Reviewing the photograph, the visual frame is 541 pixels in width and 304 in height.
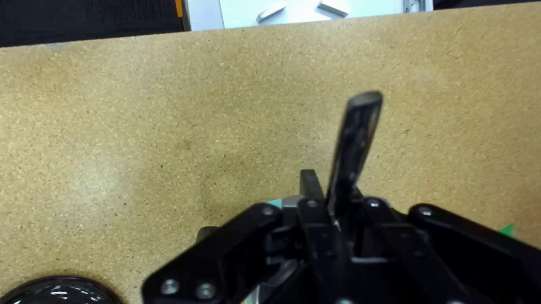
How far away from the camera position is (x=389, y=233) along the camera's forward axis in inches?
3.94

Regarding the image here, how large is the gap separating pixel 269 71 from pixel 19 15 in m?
1.092

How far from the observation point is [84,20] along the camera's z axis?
1019 millimetres

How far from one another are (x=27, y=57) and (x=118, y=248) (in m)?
0.177

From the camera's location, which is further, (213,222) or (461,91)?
(461,91)

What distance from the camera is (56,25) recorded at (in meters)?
1.004

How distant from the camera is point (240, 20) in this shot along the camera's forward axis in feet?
1.791

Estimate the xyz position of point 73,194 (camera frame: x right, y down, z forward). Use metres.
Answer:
(-0.170, 0.035, 0.267)

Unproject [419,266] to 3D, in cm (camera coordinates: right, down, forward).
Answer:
(4.0, 3.1, 8.4)

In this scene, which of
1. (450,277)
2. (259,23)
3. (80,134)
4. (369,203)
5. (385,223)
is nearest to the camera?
(450,277)

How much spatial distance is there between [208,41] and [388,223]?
24.5 cm

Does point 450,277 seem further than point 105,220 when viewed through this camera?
No

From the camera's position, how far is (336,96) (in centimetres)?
32.7

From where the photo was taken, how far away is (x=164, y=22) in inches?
42.12

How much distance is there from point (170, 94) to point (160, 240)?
13.5 centimetres

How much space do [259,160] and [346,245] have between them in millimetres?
217

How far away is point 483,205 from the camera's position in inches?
14.96

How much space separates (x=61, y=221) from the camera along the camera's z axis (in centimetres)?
26.6

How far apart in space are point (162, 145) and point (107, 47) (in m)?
0.095

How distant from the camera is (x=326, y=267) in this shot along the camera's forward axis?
0.273ft

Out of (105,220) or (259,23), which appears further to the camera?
(259,23)

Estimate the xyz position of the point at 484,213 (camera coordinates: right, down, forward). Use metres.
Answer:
(0.261, 0.073, 0.381)

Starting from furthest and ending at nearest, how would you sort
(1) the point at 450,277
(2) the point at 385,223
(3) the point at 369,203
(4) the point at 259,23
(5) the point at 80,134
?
(4) the point at 259,23 > (5) the point at 80,134 > (3) the point at 369,203 > (2) the point at 385,223 > (1) the point at 450,277
